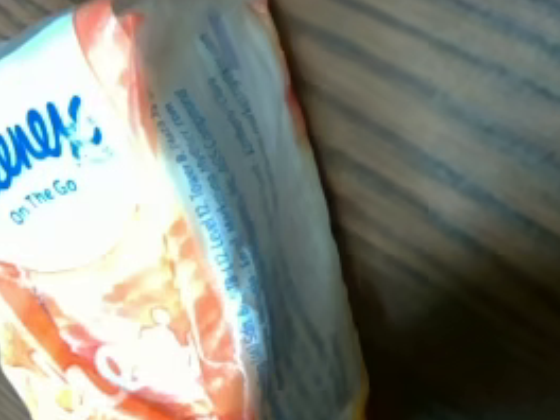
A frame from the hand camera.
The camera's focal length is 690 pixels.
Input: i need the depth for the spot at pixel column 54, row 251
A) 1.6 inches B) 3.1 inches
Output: B) 3.1 inches
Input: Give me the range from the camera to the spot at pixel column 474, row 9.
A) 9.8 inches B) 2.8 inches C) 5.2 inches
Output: B) 2.8 inches
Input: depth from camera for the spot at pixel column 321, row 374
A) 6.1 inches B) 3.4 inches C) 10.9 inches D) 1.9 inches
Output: B) 3.4 inches
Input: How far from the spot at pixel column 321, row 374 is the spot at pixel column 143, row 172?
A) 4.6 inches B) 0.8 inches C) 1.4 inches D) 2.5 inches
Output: C) 1.4 inches
